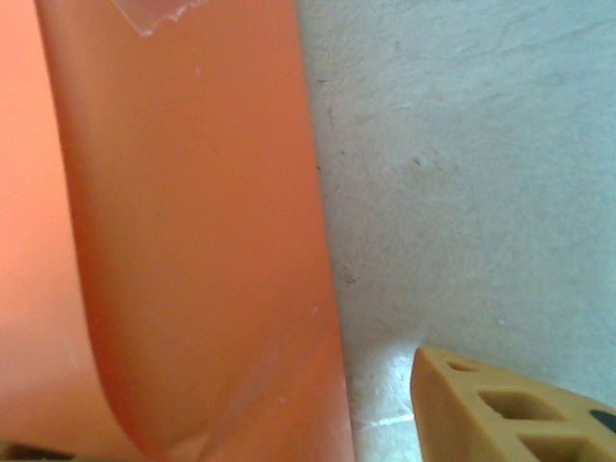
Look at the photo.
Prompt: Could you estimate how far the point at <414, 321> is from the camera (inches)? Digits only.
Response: 3.9

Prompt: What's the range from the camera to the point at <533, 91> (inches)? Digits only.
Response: 3.2

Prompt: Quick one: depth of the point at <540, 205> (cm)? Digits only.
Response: 8.4

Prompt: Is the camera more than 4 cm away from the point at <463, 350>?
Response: yes

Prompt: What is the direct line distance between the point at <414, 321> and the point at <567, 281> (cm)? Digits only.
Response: 3.6

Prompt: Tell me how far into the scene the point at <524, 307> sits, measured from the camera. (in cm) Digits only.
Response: 8.9

